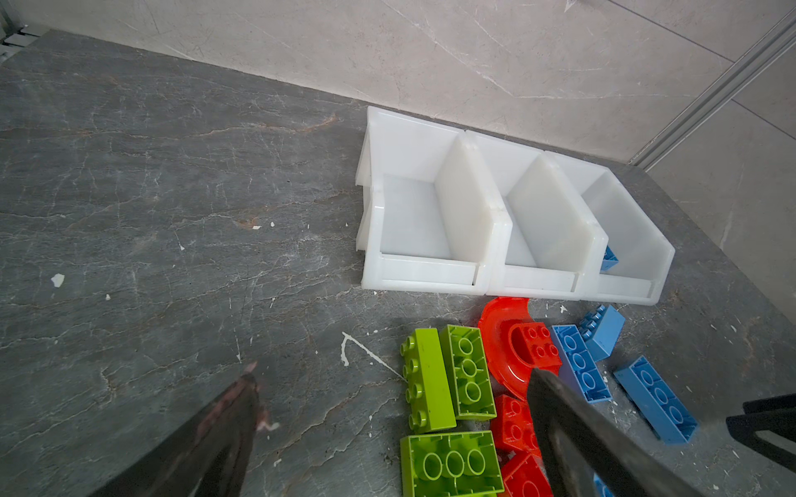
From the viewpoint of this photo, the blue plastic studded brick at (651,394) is 10.7 in away.
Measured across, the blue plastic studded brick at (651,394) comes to 1.5 in.
